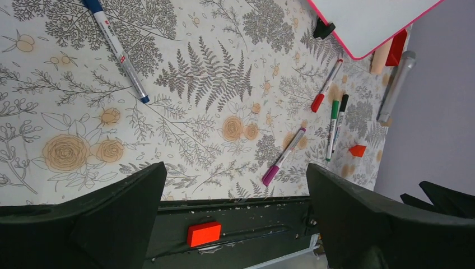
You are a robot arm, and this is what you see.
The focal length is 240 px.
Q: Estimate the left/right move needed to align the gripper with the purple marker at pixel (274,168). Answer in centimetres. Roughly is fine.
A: Right by 7 cm.
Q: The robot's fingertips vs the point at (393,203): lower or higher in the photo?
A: Higher.
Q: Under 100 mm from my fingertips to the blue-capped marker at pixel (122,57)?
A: Nope.
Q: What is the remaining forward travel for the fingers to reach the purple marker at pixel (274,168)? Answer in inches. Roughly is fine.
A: 6 in.
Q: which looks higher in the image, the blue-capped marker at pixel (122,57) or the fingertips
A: The blue-capped marker at pixel (122,57).
